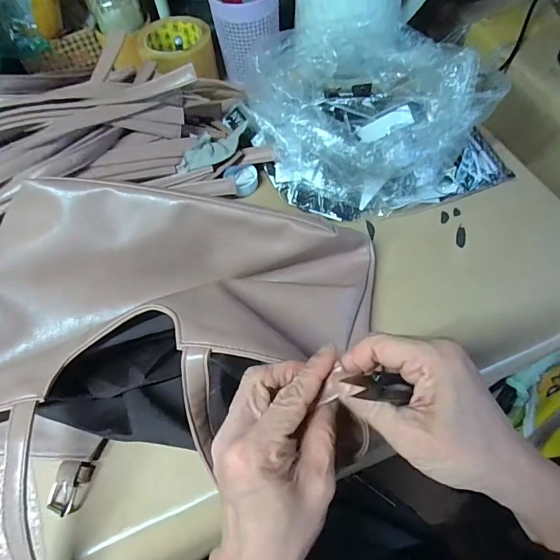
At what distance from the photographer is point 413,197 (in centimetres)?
44.7

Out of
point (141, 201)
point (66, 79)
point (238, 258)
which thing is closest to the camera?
point (141, 201)

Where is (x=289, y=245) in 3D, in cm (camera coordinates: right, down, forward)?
(0.9, -3.3, 38.2)

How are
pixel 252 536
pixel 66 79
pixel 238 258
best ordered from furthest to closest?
pixel 66 79, pixel 238 258, pixel 252 536

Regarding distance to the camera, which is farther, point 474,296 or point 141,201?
point 474,296

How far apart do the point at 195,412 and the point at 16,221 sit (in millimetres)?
251

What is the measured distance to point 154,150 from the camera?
0.505 m

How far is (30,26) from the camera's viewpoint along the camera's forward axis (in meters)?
0.511

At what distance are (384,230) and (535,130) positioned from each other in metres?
0.379

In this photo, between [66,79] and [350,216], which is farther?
[66,79]

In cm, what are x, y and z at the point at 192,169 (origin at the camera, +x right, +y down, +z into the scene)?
(-10.2, -12.8, 46.2)

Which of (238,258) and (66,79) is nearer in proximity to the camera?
(238,258)

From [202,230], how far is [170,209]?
35mm

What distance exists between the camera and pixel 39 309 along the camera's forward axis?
397mm

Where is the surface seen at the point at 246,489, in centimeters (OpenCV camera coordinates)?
(-1.9, 11.6, 22.0)

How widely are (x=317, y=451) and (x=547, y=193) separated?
16.82 inches

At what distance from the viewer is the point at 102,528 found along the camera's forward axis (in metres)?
0.332

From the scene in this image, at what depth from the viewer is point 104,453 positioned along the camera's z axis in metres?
0.359

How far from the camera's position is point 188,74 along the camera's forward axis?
0.437 meters

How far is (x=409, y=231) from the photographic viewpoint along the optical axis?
1.478 ft

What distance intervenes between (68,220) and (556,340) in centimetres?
49.0

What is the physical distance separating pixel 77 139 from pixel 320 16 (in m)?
0.345

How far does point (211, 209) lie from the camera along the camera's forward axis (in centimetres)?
37.1
